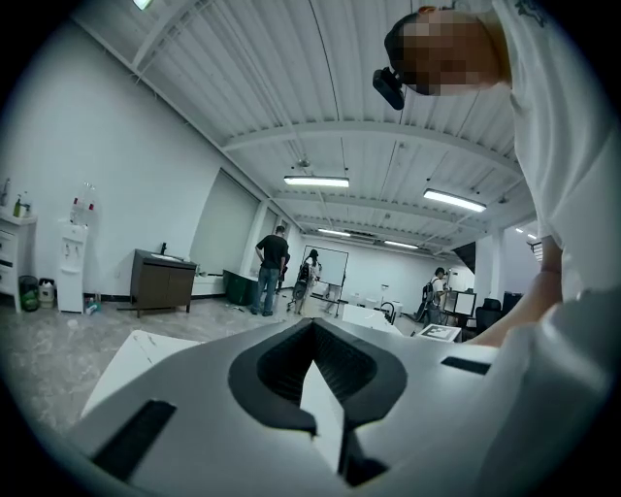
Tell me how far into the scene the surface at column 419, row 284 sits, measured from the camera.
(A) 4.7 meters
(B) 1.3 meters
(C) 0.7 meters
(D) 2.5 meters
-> (A) 4.7 meters
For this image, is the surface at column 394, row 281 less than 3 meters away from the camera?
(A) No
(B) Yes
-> (A) No
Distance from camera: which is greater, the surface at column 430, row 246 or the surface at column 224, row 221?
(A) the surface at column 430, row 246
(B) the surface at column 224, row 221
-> (A) the surface at column 430, row 246
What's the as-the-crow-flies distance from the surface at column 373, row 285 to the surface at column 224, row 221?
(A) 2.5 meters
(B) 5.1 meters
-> (B) 5.1 meters
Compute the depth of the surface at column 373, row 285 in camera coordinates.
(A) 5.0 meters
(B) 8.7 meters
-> (A) 5.0 meters
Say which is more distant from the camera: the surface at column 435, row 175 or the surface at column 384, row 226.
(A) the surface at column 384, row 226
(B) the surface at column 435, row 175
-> (A) the surface at column 384, row 226
